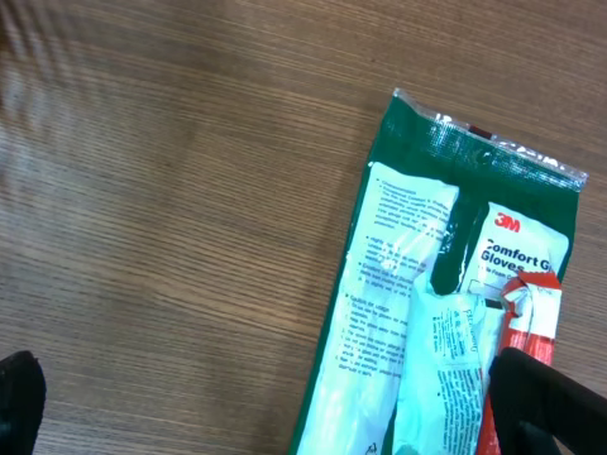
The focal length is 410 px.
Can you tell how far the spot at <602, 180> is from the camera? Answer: Approx. 28.3 cm.
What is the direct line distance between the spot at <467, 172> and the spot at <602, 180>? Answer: Approx. 10.8 cm.
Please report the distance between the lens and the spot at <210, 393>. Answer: Approx. 21.2 cm.
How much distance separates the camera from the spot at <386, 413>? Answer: Approx. 21.6 cm.
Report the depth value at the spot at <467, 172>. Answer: Approx. 24.7 cm.
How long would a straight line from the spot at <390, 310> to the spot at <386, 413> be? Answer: Approx. 5.4 cm.
